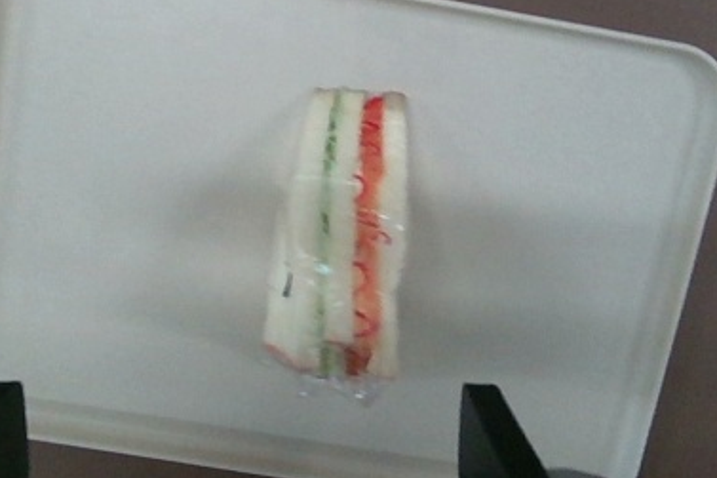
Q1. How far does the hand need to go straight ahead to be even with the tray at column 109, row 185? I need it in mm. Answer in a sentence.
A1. Only counting the approach direction, the tray at column 109, row 185 is forward of the fingertip plane by 221 mm.

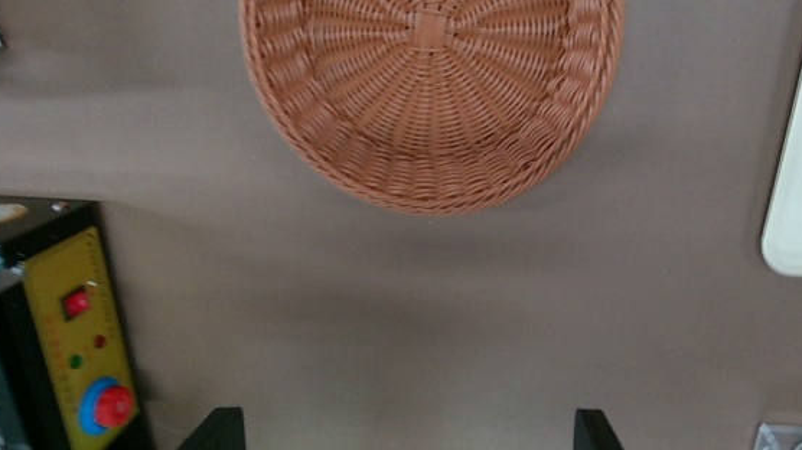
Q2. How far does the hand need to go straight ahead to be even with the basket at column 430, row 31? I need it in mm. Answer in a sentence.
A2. Only counting the approach direction, the basket at column 430, row 31 is forward of the fingertip plane by 339 mm.

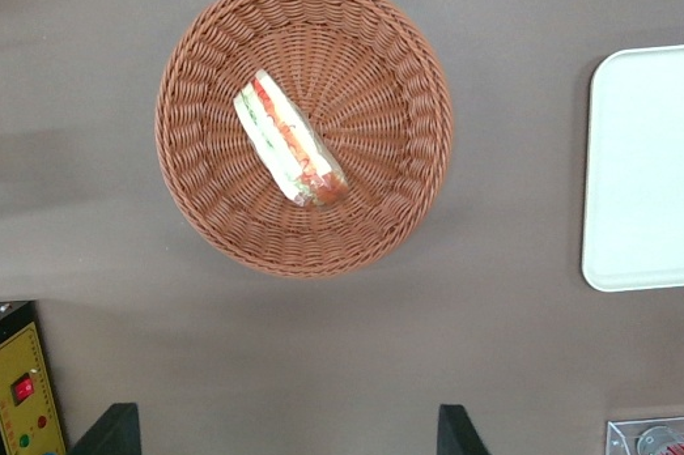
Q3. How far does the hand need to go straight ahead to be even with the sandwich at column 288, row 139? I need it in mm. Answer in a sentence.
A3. Only counting the approach direction, the sandwich at column 288, row 139 is forward of the fingertip plane by 322 mm.

